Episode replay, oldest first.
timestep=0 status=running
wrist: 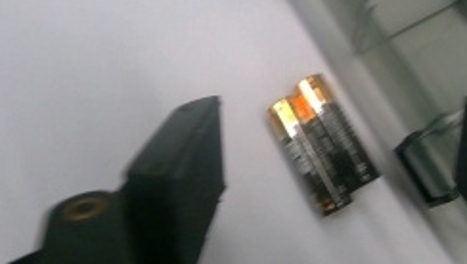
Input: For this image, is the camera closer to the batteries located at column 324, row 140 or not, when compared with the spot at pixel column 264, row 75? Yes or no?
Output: Yes
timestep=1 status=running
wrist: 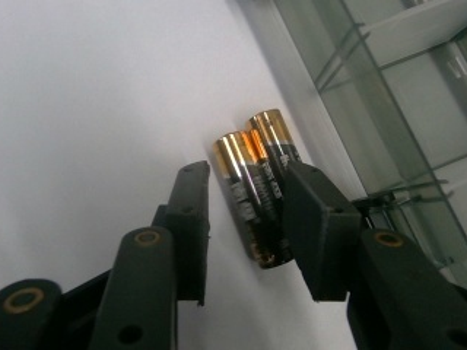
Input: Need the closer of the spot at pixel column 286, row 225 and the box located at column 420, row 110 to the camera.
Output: The nearer one is the spot at pixel column 286, row 225.
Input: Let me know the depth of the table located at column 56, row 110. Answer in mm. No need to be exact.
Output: 124 mm or so.
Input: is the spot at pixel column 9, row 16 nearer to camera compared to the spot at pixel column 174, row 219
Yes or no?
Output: No
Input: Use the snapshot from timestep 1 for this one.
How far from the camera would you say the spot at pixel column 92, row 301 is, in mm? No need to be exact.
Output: About 59 mm.
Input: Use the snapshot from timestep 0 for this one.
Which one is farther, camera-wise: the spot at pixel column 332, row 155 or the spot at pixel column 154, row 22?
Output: The spot at pixel column 154, row 22 is more distant.
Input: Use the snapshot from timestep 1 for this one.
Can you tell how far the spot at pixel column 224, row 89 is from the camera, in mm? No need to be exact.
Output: Close to 130 mm.
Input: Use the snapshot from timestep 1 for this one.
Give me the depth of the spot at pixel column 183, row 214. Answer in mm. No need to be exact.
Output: About 69 mm from the camera.
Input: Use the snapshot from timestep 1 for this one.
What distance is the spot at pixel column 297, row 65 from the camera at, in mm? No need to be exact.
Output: 134 mm, roughly.
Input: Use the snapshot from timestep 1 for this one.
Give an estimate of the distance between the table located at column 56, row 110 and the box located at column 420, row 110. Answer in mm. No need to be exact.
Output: I get 148 mm.
